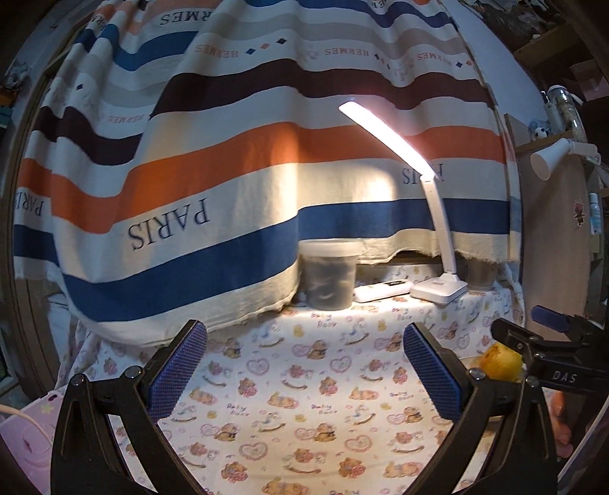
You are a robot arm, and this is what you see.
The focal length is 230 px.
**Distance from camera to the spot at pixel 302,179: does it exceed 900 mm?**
Nope.

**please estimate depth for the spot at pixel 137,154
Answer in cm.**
23 cm.

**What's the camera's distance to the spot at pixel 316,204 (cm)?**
41 cm.

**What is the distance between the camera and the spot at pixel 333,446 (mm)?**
220 mm.

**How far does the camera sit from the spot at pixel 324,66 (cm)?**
34 cm.

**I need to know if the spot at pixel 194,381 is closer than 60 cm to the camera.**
Yep.

